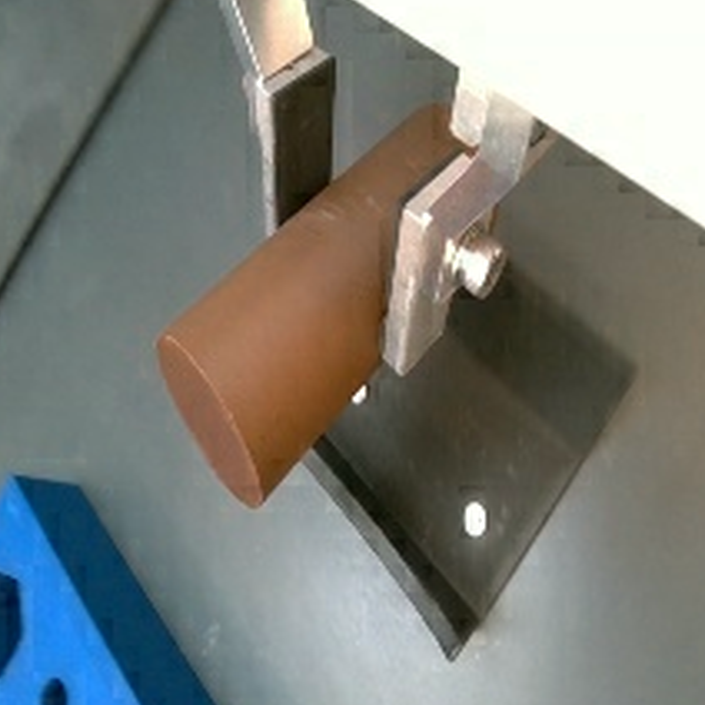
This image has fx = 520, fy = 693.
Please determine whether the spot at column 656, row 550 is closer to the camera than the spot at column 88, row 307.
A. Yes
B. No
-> A.
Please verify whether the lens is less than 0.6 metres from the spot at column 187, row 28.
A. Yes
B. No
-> A.
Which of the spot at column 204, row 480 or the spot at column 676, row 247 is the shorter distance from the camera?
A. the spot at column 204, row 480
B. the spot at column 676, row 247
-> B.
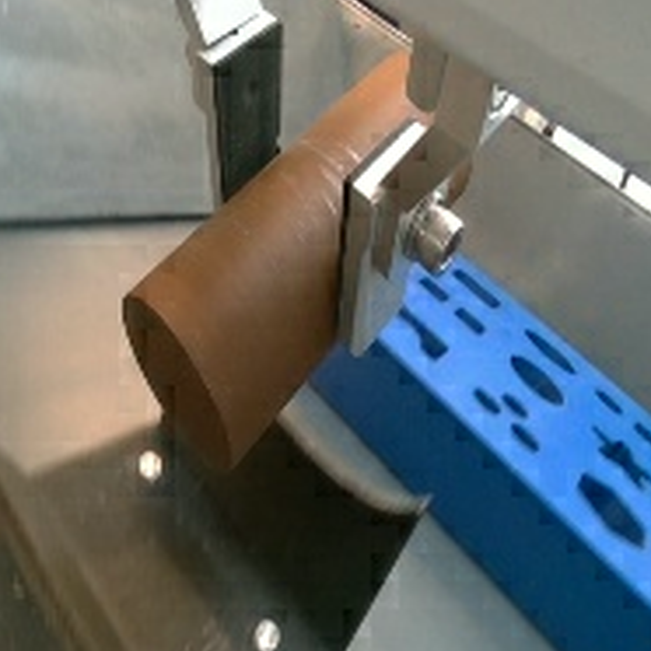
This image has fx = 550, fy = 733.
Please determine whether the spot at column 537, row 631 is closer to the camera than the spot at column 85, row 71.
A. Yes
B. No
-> A.
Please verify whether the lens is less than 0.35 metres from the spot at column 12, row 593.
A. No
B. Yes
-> B.
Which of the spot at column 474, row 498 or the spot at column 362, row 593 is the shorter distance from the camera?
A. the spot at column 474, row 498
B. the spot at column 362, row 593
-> B.
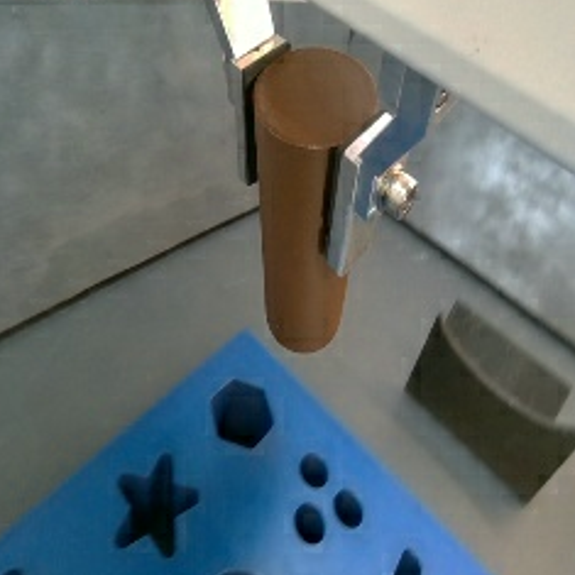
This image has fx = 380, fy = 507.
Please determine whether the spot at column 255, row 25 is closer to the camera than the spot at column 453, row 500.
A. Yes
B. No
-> A.
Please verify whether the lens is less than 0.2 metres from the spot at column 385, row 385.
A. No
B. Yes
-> A.
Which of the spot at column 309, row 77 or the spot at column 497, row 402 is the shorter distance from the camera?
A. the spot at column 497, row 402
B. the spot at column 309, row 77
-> B.
